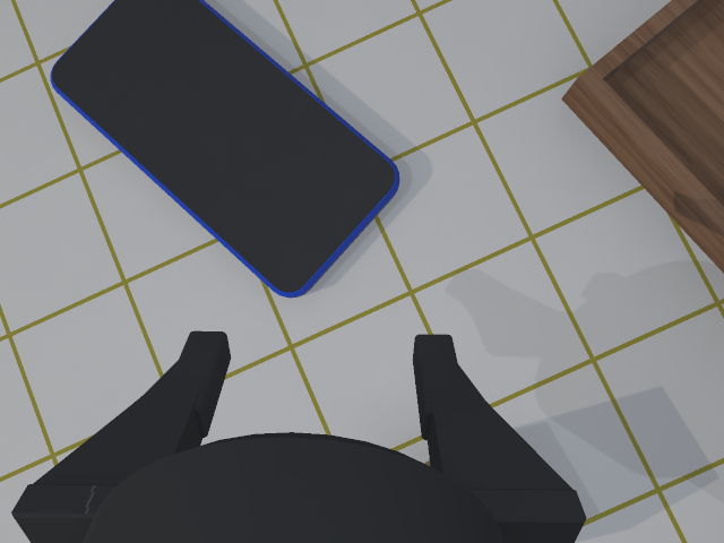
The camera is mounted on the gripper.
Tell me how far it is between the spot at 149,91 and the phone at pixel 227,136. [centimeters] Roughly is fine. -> 4 cm
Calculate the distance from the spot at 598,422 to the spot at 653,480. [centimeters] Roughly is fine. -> 3 cm
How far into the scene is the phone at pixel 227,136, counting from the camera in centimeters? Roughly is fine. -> 22 cm
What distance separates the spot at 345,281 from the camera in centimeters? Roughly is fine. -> 21 cm
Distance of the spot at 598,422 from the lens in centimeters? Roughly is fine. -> 20 cm
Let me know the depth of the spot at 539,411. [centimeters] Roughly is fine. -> 21 cm
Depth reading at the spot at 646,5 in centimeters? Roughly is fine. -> 22 cm
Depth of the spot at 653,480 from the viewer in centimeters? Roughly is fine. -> 20 cm
